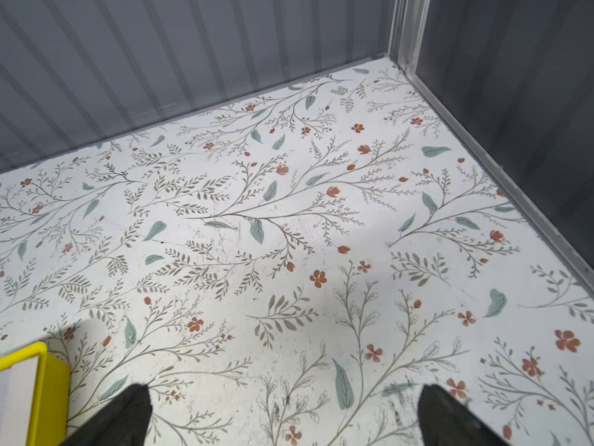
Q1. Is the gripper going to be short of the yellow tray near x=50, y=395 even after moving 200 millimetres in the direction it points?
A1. no

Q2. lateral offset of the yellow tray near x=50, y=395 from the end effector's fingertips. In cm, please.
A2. left by 19.4 centimetres

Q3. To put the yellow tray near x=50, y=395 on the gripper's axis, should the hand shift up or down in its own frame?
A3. down

